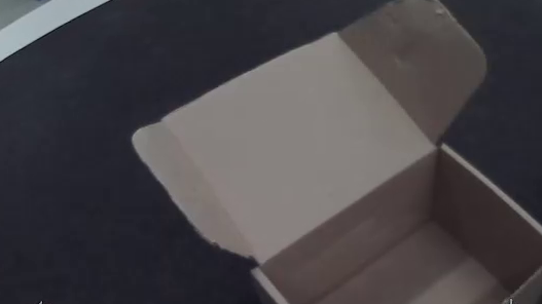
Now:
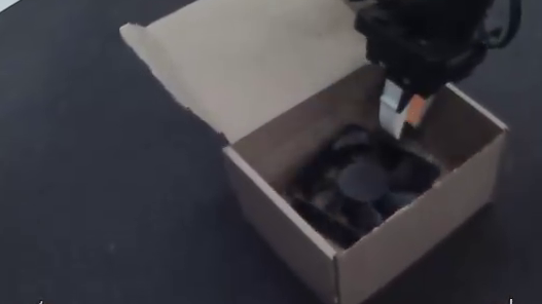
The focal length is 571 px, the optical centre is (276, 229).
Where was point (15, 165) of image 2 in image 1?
[22, 248]
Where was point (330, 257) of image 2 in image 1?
out of view
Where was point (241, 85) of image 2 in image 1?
[270, 194]
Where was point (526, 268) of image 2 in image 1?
out of view
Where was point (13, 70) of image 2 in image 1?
[19, 132]
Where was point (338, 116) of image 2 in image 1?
[377, 221]
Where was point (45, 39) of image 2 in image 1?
[53, 97]
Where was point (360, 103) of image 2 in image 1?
[400, 204]
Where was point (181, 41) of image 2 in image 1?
[201, 137]
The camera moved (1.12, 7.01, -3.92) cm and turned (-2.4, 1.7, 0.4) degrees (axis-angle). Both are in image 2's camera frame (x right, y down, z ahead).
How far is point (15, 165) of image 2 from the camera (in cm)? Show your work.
Same point in image 1: (22, 248)
Lens distortion: too large to triangulate
Estimated depth ≈ 56.6 cm
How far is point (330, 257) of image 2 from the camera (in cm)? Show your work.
Same point in image 1: out of view, so can't triangulate
Estimated depth ≈ 34.5 cm
